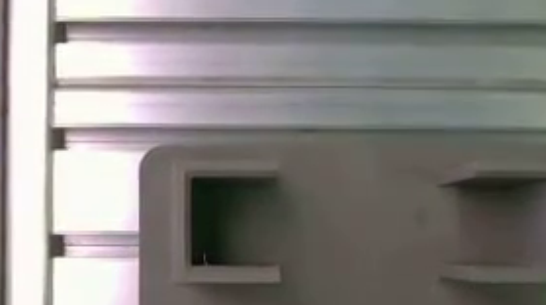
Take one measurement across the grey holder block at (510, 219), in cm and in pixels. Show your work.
Real span ≈ 3.8 cm
Edges: (510, 163), (510, 282)
Span in pixels = 282 − 163 = 119 px
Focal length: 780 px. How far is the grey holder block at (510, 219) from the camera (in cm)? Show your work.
Distance from the camera = focal length × real span ÷ span in pixels = 780 × 3.8 ÷ 119 = 24.9 cm
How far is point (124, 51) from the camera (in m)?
0.290
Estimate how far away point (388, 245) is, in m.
0.280
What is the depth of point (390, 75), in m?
0.288
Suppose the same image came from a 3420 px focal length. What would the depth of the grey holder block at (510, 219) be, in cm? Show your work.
Distance from the camera = focal length × real span ÷ span in pixels = 3420 × 3.8 ÷ 119 = 109.2 cm
